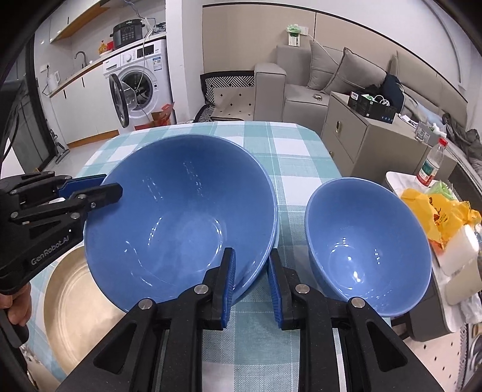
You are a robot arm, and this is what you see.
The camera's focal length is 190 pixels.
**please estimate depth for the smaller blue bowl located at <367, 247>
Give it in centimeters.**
21.1 centimeters or so.

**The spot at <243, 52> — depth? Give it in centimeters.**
Close to 126.9 centimeters.

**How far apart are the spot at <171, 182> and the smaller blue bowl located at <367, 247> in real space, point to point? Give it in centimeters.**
They're about 26.1 centimeters apart.

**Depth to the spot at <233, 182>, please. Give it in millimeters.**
Close to 175 millimeters.

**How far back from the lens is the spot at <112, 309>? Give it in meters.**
Estimated at 0.161 meters.

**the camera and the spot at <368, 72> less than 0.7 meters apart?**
no

